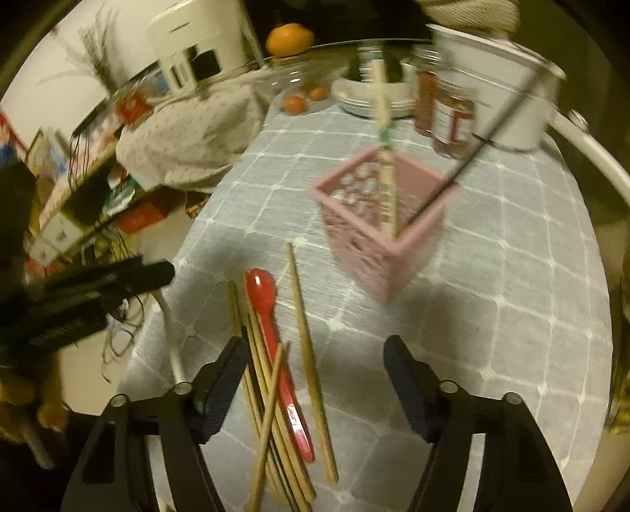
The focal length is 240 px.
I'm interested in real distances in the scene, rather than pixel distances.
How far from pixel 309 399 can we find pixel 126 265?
18.3cm

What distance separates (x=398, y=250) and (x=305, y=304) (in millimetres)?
122

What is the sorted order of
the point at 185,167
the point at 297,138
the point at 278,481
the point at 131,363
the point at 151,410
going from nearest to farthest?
the point at 151,410
the point at 278,481
the point at 131,363
the point at 297,138
the point at 185,167

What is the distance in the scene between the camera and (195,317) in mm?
241

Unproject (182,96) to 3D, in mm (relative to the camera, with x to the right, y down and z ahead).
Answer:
(-339, -455, 413)

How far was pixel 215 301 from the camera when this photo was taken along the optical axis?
0.245 meters

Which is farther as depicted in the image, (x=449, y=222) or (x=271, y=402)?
(x=449, y=222)

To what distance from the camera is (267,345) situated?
207mm

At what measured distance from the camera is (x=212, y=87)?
0.408m

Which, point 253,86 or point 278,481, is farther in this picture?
point 253,86

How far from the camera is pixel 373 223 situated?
0.726 ft

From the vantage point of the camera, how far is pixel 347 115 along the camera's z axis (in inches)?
13.93

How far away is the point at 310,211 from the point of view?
0.890 ft

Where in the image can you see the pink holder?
(378,229)

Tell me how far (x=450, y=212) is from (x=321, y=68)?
1.184 ft

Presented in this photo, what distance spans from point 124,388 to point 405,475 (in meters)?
0.327

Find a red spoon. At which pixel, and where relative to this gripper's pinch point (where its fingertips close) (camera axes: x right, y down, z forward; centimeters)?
(262, 287), offset (-5.2, -2.7, 9.5)

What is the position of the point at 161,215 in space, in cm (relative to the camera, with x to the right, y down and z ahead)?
(-64.2, -25.5, 83.4)

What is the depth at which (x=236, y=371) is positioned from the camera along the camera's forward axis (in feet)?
0.322
